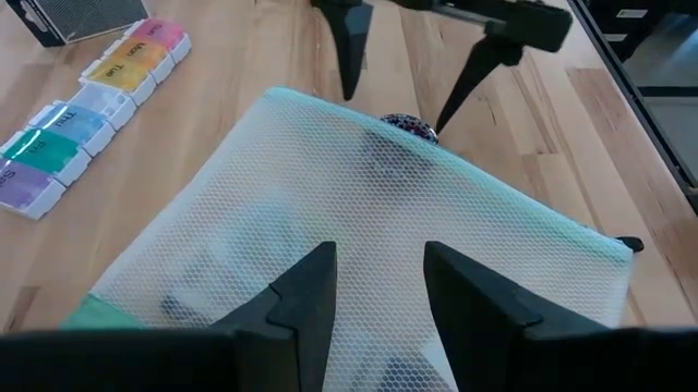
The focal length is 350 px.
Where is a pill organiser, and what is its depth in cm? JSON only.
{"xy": [29, 190], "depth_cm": 26.9}
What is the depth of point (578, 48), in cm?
41.5
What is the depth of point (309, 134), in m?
0.33
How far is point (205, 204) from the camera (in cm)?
28.9
